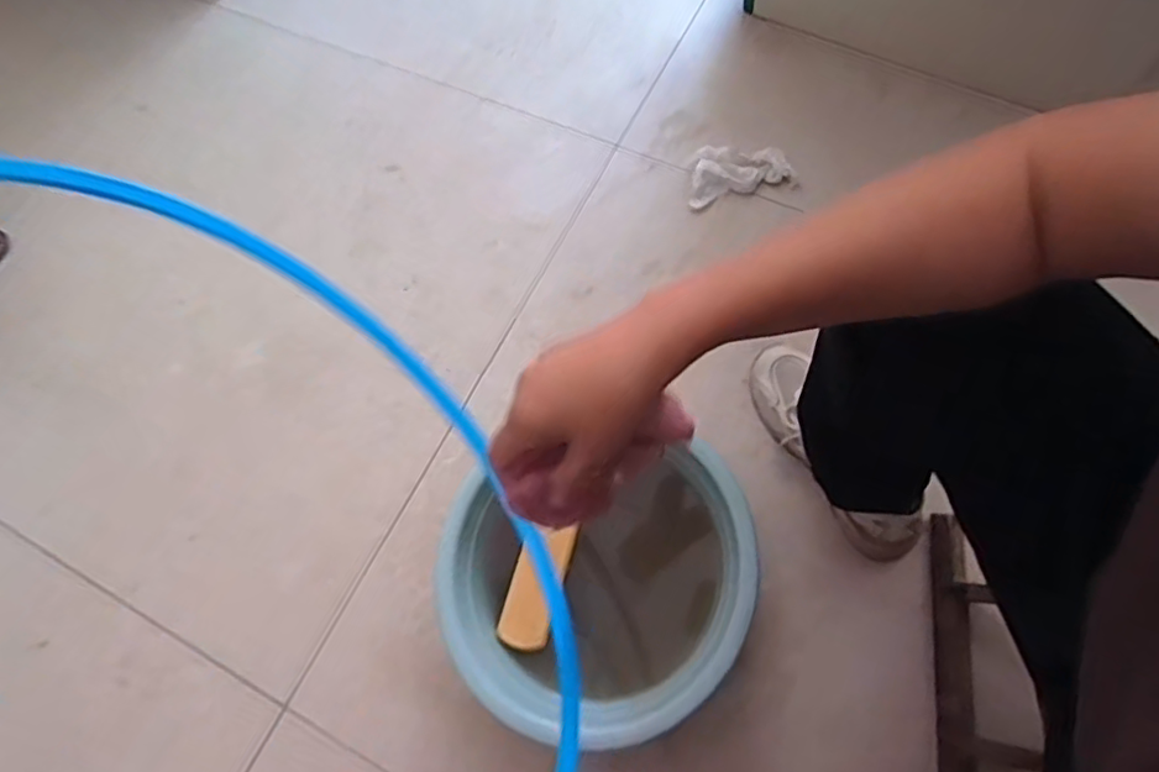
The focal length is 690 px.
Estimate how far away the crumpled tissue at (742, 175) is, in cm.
98.8
